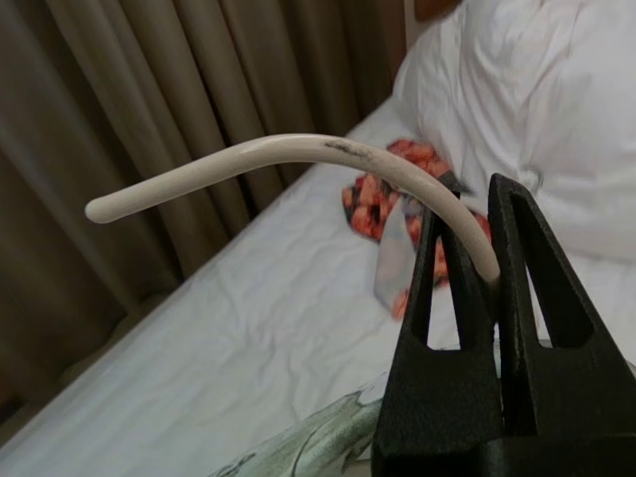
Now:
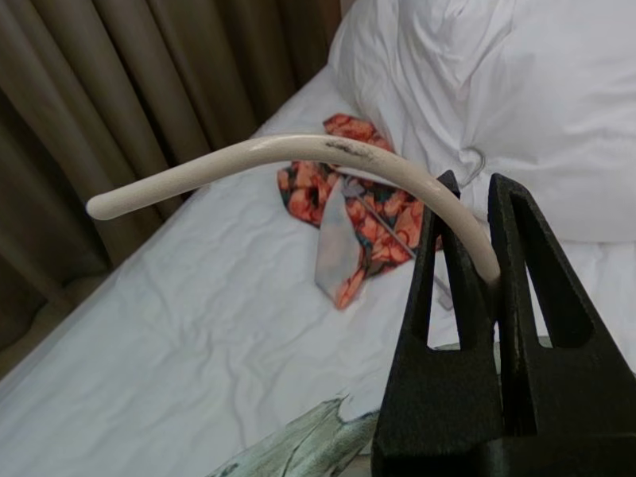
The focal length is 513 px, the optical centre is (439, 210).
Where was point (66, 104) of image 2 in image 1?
[157, 131]
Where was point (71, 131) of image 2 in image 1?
[159, 155]
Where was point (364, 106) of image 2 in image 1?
[426, 131]
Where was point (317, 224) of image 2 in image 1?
[378, 239]
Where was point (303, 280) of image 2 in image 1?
[362, 290]
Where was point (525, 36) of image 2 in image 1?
[584, 58]
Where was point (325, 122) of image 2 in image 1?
[388, 147]
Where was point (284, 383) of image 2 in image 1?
[340, 386]
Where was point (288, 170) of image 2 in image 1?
[353, 189]
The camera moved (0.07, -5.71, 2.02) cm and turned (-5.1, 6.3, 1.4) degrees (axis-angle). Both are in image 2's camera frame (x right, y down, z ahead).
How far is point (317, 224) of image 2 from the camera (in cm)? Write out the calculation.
In image 1: (378, 239)
Lens distortion: small
With the camera's turn undone = (378, 239) rotated by (5.1, -6.3, -1.4) degrees = (320, 196)
Parallax in y = 196 - 224 = -28 px
Pixels from centre = 196 - 210 = -14 px
Depth = (focal length * move down - pixels from centre * move ahead) / parallax = (513 * (-5.71) - (-14) * 2.02) / (-28) = (-2929.23 - (-28.28)) / (-28) = -2900.95 / (-28) = 103.6 cm
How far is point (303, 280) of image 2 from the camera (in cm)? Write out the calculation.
In image 1: (362, 290)
Lens distortion: small
With the camera's turn undone = (362, 290) rotated by (5.1, -6.3, -1.4) degrees = (306, 248)
Parallax in y = 248 - 280 = -32 px
Pixels from centre = 248 - 210 = 38 px
Depth = (focal length * move down - pixels from centre * move ahead) / parallax = (513 * (-5.71) - 38 * 2.02) / (-32) = (-2929.23 - 76.76) / (-32) = -3005.99 / (-32) = 93.9 cm
